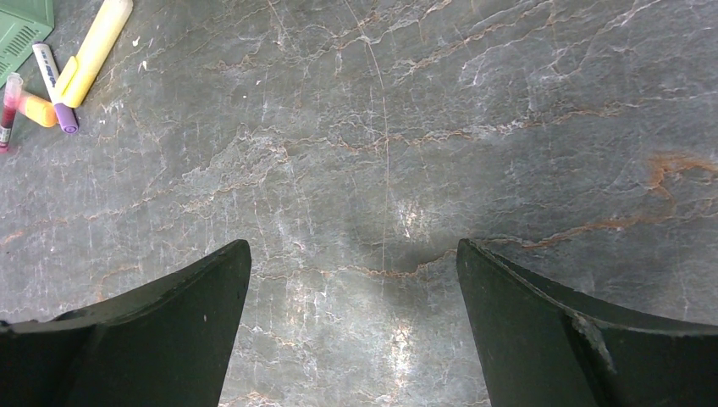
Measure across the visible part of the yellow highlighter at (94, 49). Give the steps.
True size: about 2.2 cm
Edges: (82, 43), (105, 56)
Apparent size = sqrt((105 - 82)^2 + (56 - 43)^2) = 26 px
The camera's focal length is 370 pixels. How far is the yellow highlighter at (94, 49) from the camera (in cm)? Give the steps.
Distance = focal length * true size / apparent size = 370 * 2.2 / 26 = 31.3 cm
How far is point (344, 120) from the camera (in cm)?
18.7
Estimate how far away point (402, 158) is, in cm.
17.0
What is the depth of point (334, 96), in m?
0.191
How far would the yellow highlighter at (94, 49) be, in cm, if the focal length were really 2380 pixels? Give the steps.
Distance = focal length * true size / apparent size = 2380 * 2.2 / 26 = 201.4 cm
